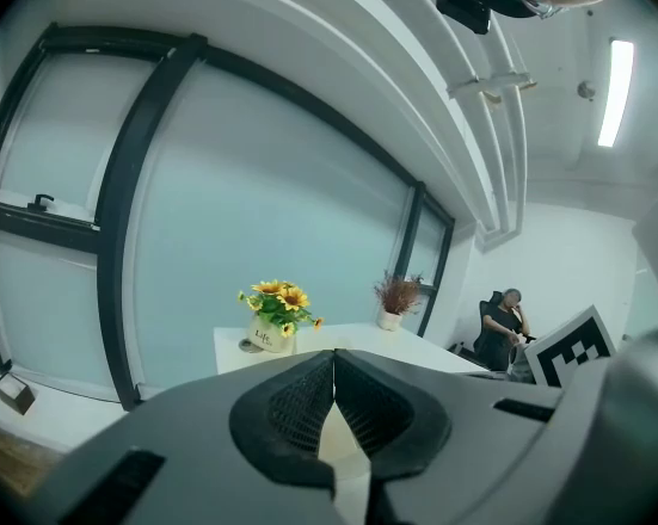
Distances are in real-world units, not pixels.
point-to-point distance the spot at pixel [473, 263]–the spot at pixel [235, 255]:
9 ft
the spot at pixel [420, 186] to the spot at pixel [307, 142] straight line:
3 ft
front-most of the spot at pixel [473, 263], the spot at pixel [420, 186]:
The spot at pixel [420, 186]
